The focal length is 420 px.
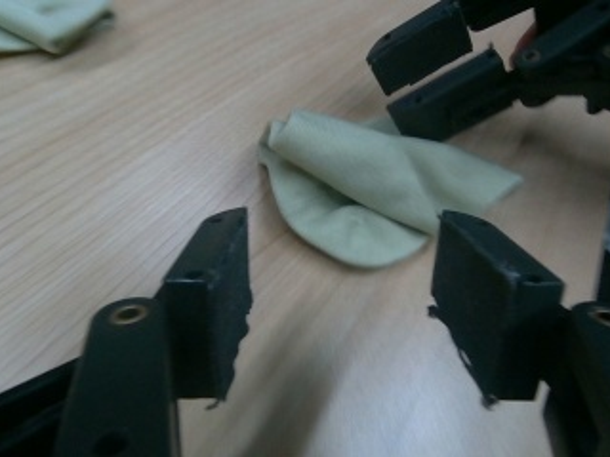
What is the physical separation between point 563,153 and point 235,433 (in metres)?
0.230

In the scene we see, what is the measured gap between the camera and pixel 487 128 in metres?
0.229

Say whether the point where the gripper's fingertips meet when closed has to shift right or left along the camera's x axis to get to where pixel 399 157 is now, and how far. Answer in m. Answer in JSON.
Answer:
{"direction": "right", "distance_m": 0.025}

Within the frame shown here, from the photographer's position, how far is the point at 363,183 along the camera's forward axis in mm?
151

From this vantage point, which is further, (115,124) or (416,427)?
(115,124)

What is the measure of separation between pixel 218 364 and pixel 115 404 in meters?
0.025

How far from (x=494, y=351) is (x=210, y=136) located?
0.137 m

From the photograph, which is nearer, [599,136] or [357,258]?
[357,258]

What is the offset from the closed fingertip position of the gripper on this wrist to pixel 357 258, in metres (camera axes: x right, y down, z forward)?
(0.009, 0.003, 0.035)

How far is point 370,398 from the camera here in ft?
0.412

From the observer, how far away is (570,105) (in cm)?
27.1

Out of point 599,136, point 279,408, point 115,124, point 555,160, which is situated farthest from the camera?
point 599,136

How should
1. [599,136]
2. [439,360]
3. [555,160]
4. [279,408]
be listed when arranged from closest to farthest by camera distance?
1. [279,408]
2. [439,360]
3. [555,160]
4. [599,136]

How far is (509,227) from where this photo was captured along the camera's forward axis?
0.187 metres

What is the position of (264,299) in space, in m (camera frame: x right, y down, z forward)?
(-0.013, 0.023, 0.136)

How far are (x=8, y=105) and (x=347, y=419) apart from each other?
0.165 meters

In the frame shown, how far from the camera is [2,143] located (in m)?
0.145

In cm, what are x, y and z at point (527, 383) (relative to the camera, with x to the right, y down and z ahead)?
(4.0, 2.8, 7.5)

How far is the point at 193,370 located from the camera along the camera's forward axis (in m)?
0.074

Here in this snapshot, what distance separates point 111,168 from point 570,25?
0.160m

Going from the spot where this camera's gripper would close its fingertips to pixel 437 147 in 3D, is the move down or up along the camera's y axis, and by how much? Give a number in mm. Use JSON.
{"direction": "up", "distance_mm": 38}

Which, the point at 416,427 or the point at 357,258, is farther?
the point at 357,258

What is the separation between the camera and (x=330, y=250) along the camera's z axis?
148mm

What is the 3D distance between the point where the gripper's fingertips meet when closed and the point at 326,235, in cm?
3.7

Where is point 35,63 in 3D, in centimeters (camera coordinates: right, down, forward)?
(-11.3, -6.9, 17.2)

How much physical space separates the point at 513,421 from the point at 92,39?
23.1 centimetres

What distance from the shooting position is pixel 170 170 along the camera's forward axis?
0.516ft
